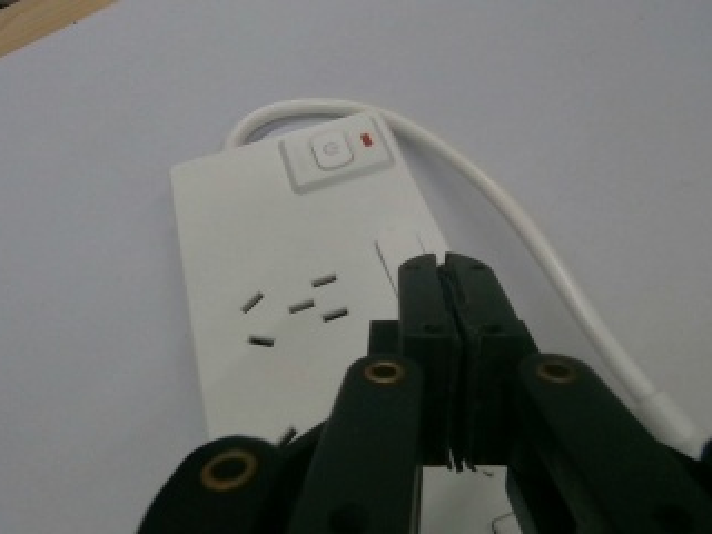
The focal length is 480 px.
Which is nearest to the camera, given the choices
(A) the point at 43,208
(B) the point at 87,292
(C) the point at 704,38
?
(B) the point at 87,292

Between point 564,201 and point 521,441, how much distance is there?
14.5 cm

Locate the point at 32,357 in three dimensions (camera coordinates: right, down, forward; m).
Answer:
(-0.115, 0.032, 0.179)

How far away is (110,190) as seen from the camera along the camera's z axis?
8.56 inches

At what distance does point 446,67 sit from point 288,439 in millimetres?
195

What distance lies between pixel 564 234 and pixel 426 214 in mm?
61

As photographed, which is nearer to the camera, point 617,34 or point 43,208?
point 43,208

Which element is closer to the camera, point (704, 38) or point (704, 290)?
point (704, 290)

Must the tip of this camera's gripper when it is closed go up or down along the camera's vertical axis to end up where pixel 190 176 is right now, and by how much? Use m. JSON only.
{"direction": "up", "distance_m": 0.041}

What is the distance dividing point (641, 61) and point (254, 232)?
210 millimetres

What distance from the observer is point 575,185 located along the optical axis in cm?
19.6

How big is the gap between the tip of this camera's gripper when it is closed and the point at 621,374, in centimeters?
6.7

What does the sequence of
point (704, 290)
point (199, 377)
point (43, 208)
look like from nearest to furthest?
point (199, 377), point (704, 290), point (43, 208)

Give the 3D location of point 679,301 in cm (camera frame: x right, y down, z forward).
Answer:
(11.7, 1.2, 16.5)

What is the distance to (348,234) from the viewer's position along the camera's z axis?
0.16m

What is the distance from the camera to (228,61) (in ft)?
0.85

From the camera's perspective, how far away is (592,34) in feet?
0.81

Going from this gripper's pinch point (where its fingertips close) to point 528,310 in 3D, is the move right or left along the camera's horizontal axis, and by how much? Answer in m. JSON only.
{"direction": "right", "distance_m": 0.044}

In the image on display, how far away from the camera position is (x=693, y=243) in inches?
6.97

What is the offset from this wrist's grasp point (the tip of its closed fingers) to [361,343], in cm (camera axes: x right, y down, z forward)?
(-1.6, 1.5, 3.1)

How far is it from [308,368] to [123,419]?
0.07 meters

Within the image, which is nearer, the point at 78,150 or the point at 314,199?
the point at 314,199

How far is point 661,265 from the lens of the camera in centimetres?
17.3

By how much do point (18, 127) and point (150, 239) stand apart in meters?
0.11

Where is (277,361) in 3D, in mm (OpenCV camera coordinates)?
(-23, 28, 143)

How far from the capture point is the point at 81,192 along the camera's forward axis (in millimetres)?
219

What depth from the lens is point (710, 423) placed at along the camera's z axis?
5.65 inches
